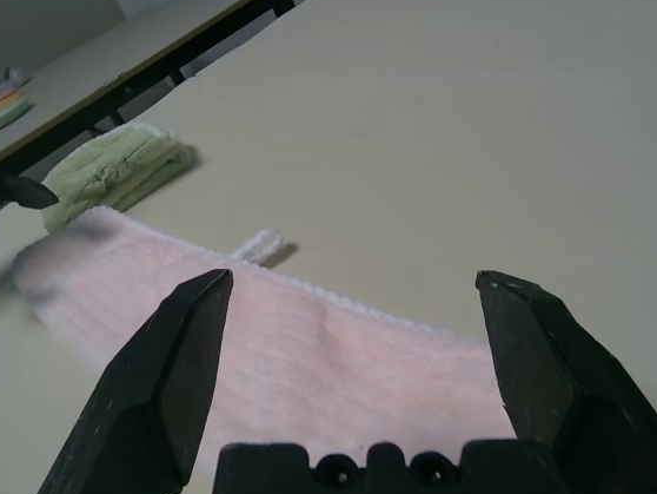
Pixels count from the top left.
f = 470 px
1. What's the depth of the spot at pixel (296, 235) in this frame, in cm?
33.5
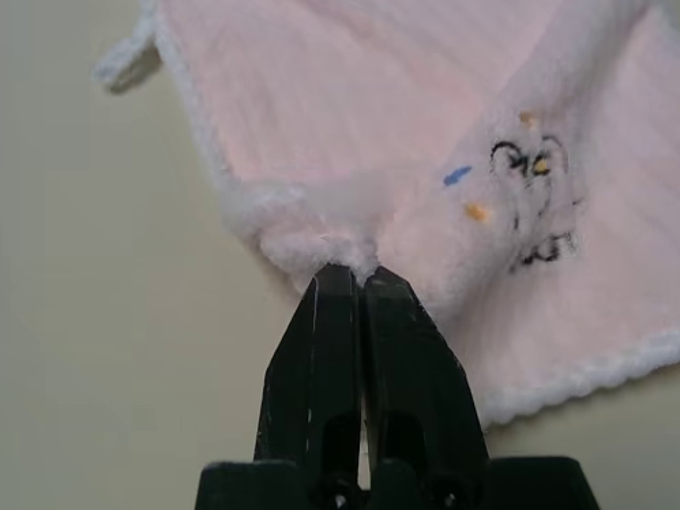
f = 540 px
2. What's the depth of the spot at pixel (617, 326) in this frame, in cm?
16.1
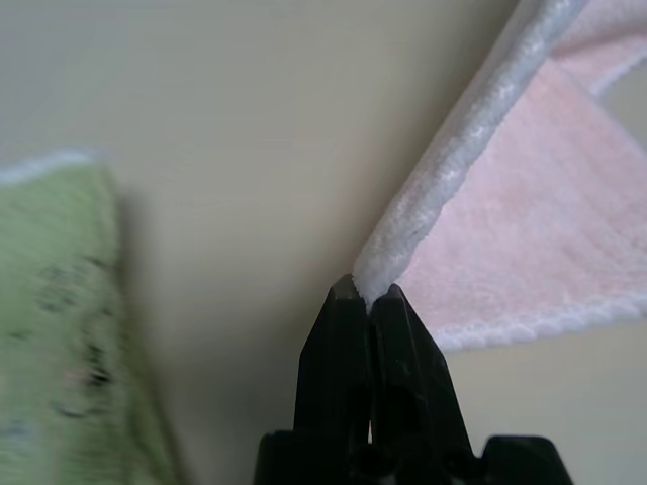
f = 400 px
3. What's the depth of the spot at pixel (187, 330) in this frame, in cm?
17.4
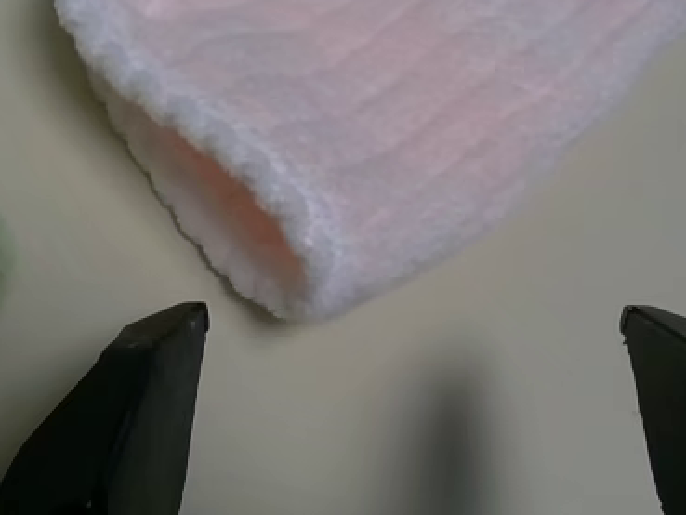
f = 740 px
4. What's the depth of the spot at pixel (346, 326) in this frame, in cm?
15.9
